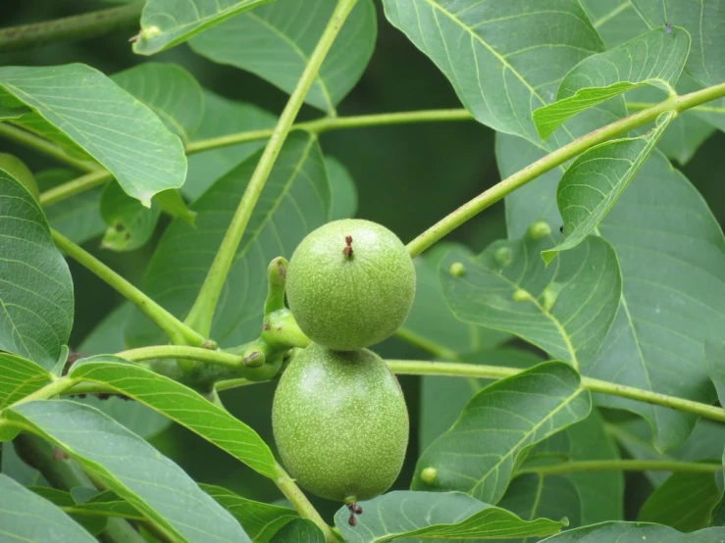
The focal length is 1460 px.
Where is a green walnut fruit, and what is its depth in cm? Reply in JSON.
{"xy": [340, 423], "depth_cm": 40.8}
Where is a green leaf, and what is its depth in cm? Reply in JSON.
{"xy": [437, 518], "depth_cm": 40.4}
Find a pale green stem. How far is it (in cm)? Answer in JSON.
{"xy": [332, 126], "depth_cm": 55.1}
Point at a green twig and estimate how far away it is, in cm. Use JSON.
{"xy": [131, 293], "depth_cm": 45.4}
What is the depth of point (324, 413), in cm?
40.9
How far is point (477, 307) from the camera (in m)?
0.49
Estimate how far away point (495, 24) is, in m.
0.47
